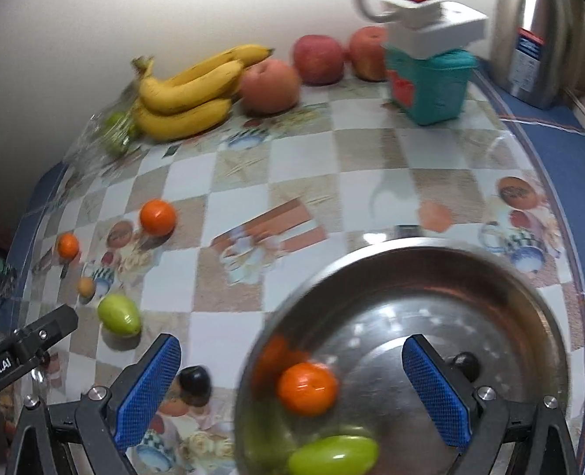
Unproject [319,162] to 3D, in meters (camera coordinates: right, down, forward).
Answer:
(0.026, -0.073, 0.252)

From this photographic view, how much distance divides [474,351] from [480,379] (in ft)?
0.07

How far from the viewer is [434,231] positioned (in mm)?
194

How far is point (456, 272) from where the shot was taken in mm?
160

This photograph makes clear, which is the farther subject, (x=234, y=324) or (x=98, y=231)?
(x=98, y=231)

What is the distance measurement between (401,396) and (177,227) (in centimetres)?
25.3

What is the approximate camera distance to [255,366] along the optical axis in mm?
152

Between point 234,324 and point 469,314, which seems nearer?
point 469,314

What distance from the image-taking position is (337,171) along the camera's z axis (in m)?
0.24

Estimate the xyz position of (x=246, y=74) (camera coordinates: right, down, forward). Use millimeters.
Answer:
(-54, -198, 278)

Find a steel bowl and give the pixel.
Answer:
(522, 292)

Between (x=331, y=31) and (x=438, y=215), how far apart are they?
1.037 ft

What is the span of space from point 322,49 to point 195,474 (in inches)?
18.33

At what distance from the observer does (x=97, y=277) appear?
0.26 metres

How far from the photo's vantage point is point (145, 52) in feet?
1.09

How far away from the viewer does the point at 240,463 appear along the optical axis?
122mm

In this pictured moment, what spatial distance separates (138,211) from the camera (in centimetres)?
29.1

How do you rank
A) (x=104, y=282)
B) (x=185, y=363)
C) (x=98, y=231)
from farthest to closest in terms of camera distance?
1. (x=98, y=231)
2. (x=104, y=282)
3. (x=185, y=363)
